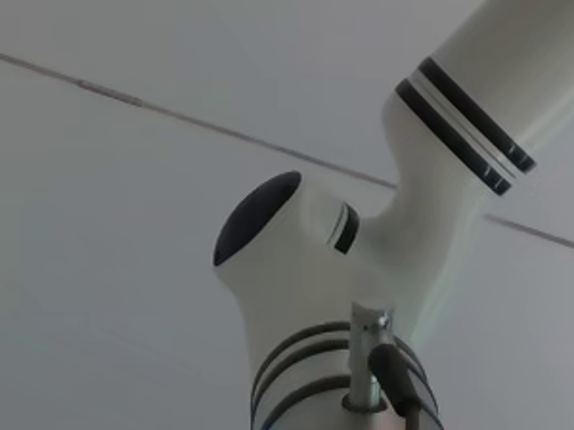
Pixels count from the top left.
The surface at (567, 274) — depth? Tell me briefly.
Answer: 87.0 cm.
Camera distance of the surface at (548, 253)? Tell me briefly.
Answer: It's roughly 86.2 cm from the lens.
From this vantage point, how far off is the surface at (473, 264)? Tell me briefly.
Answer: Around 85.6 cm.
In this image, is the surface at (375, 205) over 40 cm away from the camera? (Y/N)
Answer: Y
Who's farther from the camera here, the surface at (119, 12) or the surface at (437, 201)? Tell me briefly.
Answer: That would be the surface at (119, 12).
depth from camera for the surface at (481, 291)
Tell me briefly.
Answer: It's roughly 86.5 cm from the lens.
